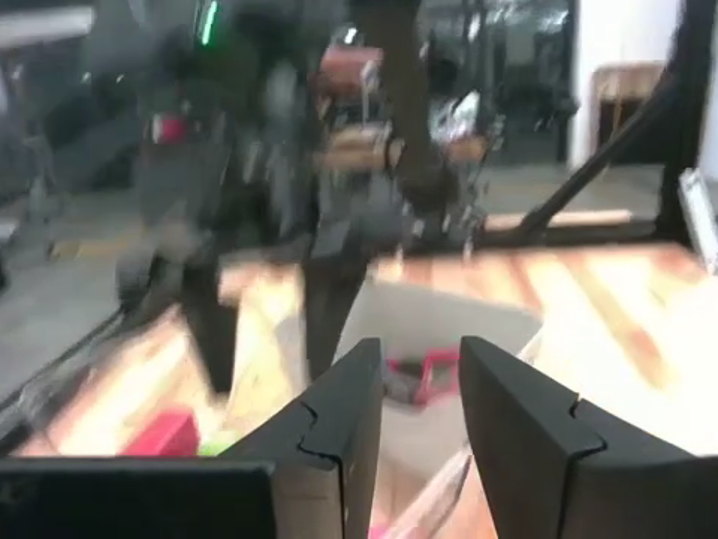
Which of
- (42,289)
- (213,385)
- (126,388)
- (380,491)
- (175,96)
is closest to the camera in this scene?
(175,96)

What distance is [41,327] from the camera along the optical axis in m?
2.98

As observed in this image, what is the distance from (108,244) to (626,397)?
4886 mm

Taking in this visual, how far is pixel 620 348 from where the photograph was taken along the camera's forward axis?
1.548 feet

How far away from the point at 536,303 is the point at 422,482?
12.77 inches

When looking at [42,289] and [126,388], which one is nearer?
[126,388]

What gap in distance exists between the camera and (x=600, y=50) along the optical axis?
12.898ft

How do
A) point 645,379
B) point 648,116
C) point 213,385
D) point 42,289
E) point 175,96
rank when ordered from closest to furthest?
point 175,96
point 213,385
point 645,379
point 648,116
point 42,289

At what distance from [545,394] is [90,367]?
0.56 m

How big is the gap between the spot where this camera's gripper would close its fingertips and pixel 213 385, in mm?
214

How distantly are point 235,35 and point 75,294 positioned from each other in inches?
146.76

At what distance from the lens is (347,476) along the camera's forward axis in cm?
6.1

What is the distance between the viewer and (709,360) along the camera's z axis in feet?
1.43

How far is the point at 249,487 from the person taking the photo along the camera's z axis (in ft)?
0.12

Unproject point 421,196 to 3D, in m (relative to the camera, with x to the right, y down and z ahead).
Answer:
(0.096, -0.111, 0.744)

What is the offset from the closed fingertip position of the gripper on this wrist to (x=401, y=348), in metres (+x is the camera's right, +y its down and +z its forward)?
(0.029, 0.060, 0.385)

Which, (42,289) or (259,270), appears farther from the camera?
(42,289)

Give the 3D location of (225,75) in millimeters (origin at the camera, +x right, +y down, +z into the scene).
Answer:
(-70, -102, 259)

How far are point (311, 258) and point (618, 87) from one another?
4.60 meters

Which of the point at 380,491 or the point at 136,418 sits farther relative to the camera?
the point at 136,418

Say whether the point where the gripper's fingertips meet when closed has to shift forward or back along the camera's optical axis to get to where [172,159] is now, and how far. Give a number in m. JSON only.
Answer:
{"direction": "forward", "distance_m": 0.139}

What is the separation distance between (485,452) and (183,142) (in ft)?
0.72

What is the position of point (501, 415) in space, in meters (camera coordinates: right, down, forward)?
(0.024, 0.024, 0.078)

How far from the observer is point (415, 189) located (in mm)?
735

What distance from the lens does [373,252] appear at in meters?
0.27

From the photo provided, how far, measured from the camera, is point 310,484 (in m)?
0.04

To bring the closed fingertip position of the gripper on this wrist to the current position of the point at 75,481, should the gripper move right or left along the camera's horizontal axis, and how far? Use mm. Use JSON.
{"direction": "left", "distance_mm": 36}
